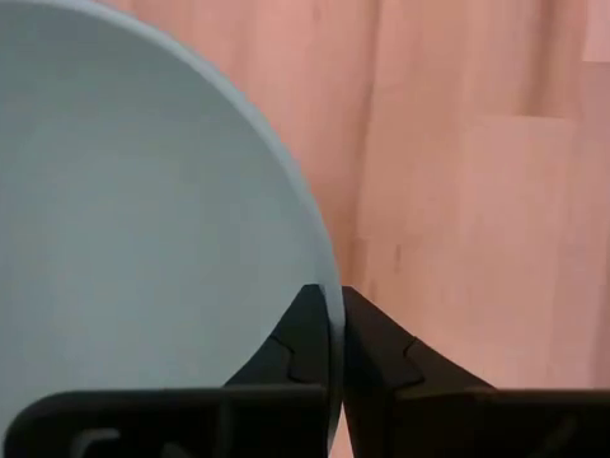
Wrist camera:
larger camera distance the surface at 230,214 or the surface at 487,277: the surface at 487,277
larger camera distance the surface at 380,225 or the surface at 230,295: the surface at 380,225
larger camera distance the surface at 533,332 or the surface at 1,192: the surface at 533,332
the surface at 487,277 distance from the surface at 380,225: 5.4 centimetres
